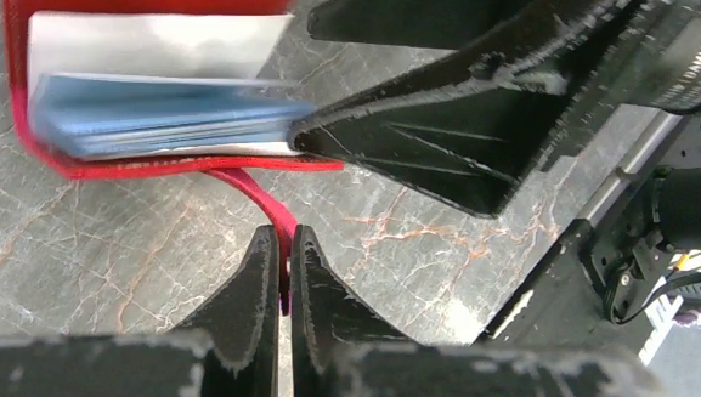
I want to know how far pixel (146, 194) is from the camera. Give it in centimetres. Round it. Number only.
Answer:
23
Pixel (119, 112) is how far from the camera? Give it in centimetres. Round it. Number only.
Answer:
15
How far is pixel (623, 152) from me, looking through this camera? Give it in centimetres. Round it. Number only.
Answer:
43
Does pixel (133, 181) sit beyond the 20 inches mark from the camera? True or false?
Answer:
False.
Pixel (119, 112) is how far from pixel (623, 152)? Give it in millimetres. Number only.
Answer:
395
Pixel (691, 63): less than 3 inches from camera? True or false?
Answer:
False.
